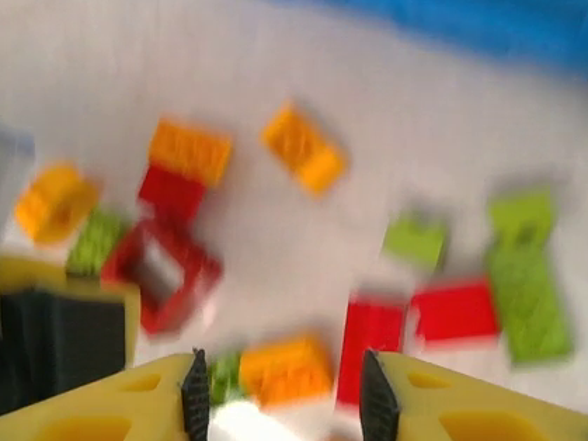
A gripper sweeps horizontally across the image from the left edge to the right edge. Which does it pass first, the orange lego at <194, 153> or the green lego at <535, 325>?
the orange lego
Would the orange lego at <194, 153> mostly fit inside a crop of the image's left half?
yes
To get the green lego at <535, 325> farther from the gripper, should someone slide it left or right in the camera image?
right
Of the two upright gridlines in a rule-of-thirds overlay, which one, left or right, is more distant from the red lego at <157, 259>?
right
